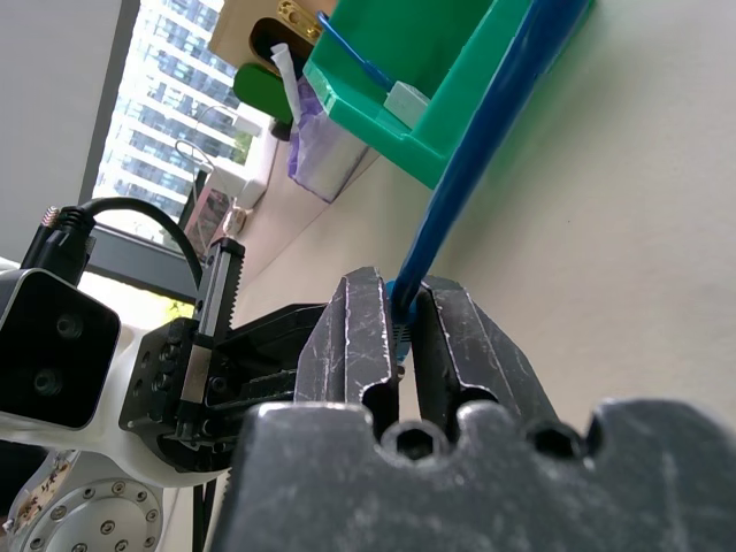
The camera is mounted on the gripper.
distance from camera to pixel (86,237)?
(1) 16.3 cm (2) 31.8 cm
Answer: (1)
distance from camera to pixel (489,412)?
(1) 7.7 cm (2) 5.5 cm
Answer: (2)
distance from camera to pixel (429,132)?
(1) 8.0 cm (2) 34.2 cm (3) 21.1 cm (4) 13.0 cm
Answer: (3)
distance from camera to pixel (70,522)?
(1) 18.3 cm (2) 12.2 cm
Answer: (1)
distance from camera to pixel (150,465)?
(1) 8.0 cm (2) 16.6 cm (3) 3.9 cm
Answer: (2)
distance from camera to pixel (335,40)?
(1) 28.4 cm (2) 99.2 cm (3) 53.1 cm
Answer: (1)
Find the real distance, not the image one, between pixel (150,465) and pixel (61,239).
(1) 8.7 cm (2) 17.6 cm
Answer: (1)
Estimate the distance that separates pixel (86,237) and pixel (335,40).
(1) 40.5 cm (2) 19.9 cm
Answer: (2)
